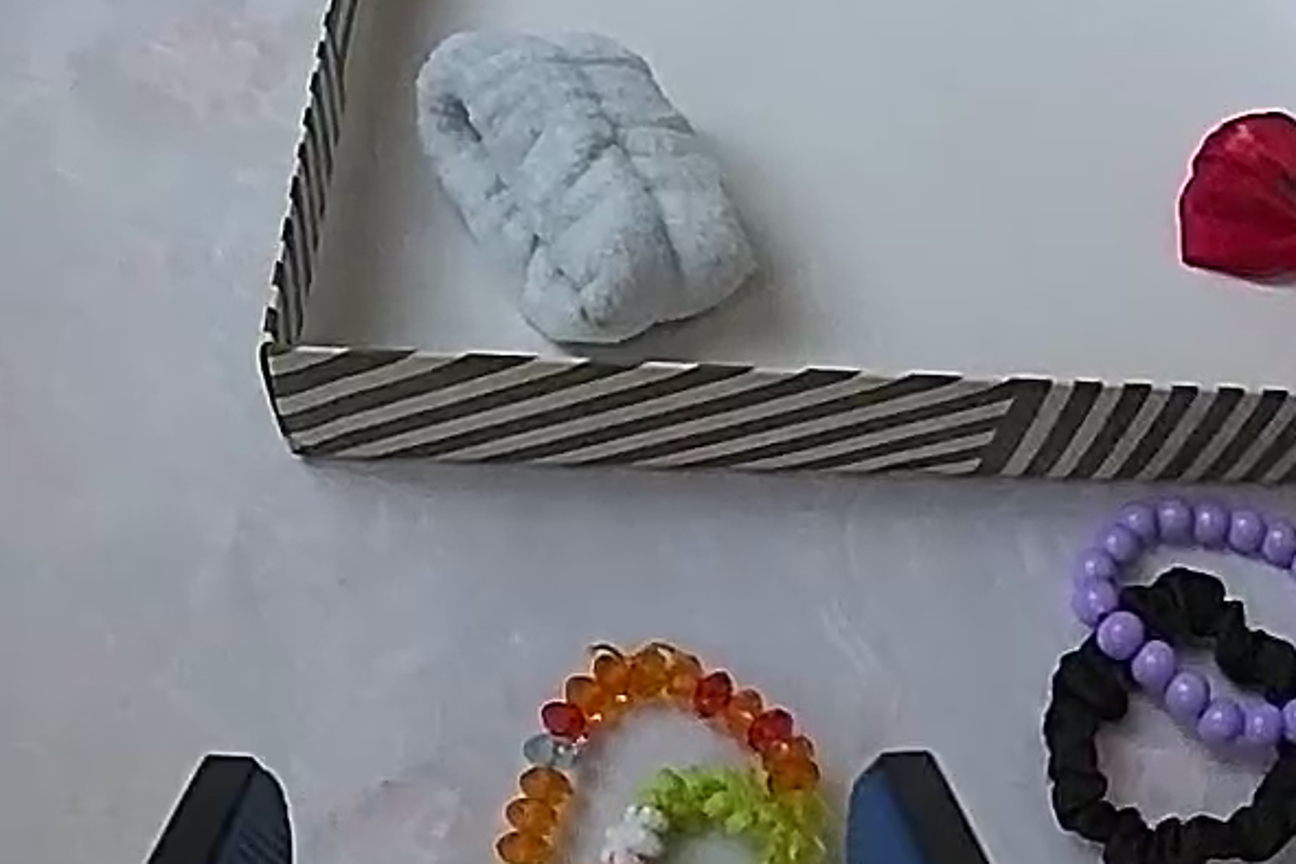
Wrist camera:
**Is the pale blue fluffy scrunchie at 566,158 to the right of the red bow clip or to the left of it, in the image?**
Left

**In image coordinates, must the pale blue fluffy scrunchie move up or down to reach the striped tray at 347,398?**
Down

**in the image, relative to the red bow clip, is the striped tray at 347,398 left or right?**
Left

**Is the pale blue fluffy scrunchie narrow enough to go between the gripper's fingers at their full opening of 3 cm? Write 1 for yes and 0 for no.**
0

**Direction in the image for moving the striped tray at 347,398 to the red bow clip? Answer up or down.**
Up

